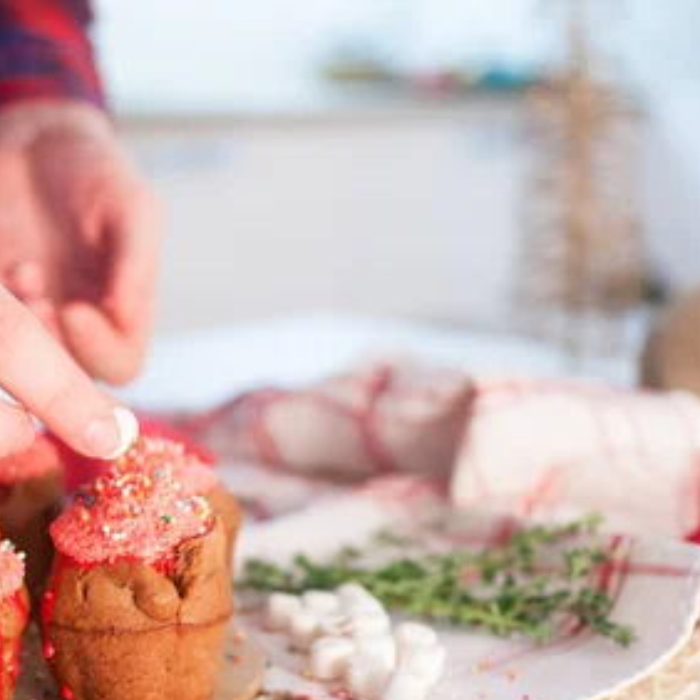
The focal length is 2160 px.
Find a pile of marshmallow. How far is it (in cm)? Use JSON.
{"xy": [361, 646], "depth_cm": 70.0}
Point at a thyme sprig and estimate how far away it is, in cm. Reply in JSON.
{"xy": [472, 582], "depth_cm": 79.9}
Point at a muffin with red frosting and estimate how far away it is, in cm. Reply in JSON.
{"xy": [137, 601], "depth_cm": 66.2}
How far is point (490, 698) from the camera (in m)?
0.692
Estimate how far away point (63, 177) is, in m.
0.847
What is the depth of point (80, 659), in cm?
66.2
